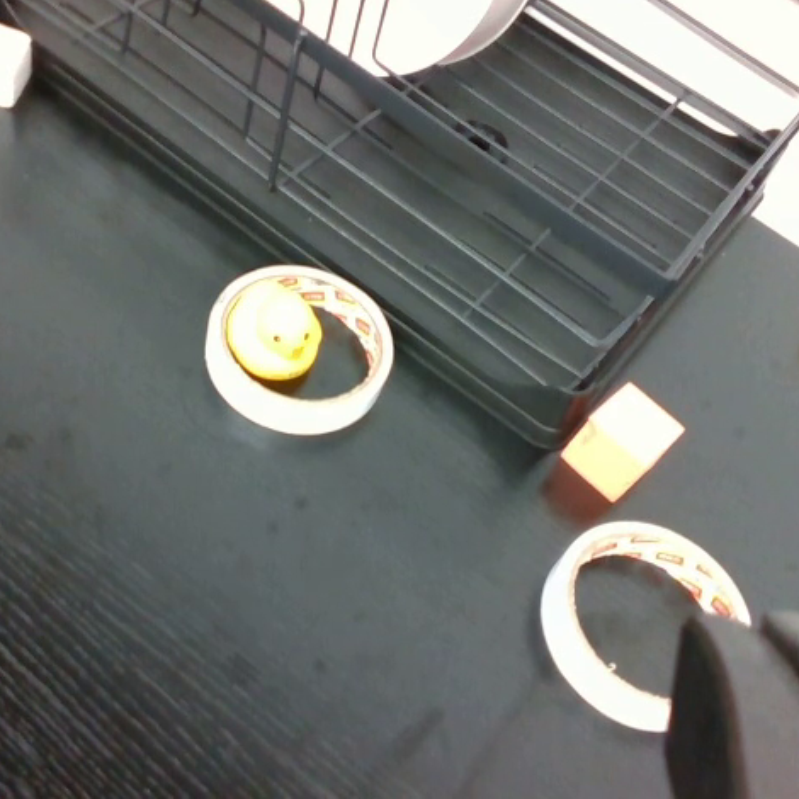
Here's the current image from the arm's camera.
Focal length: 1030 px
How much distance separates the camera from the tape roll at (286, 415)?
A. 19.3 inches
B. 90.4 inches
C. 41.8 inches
A
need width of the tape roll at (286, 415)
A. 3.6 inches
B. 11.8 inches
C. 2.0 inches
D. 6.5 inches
A
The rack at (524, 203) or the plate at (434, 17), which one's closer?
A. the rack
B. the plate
A
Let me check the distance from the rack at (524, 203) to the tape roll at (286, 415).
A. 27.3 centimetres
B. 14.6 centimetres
B
